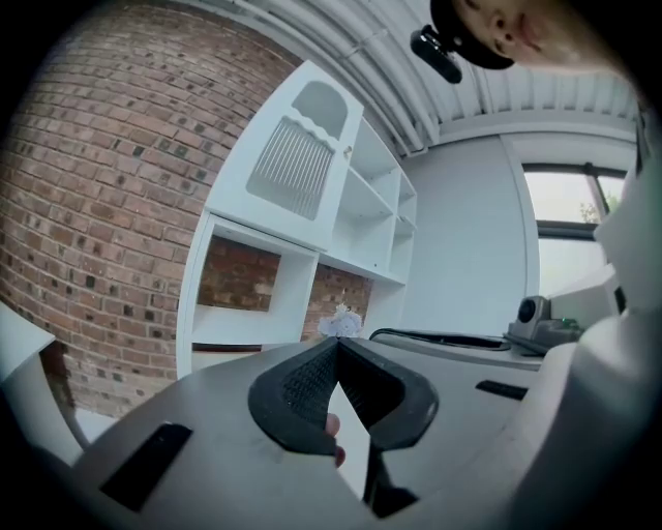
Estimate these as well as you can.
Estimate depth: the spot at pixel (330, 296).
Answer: About 88.7 centimetres
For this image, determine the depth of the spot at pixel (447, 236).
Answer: About 101.8 centimetres
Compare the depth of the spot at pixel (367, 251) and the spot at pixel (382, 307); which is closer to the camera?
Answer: The spot at pixel (367, 251)
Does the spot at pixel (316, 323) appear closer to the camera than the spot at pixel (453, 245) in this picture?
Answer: Yes
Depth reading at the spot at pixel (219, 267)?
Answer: About 49.9 centimetres
